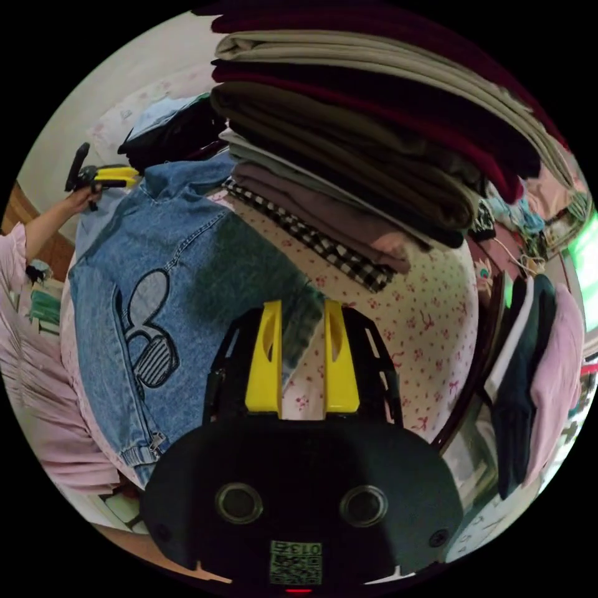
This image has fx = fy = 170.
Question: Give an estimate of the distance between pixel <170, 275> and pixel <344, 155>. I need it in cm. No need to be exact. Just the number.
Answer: 36

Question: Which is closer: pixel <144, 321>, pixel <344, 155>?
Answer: pixel <344, 155>

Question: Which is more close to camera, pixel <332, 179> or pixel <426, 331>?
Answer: pixel <332, 179>

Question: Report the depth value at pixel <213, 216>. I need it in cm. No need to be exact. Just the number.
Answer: 31

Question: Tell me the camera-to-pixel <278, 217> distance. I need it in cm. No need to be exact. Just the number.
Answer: 33

